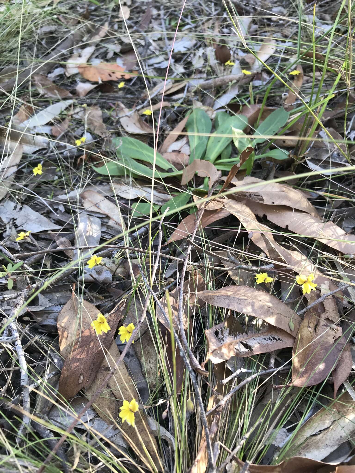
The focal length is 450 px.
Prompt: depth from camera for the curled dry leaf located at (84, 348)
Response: 0.425 metres.

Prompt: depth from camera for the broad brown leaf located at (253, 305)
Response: 0.417 metres.

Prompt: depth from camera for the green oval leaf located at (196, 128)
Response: 0.638 metres.

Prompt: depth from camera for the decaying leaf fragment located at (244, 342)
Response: 0.403 metres.

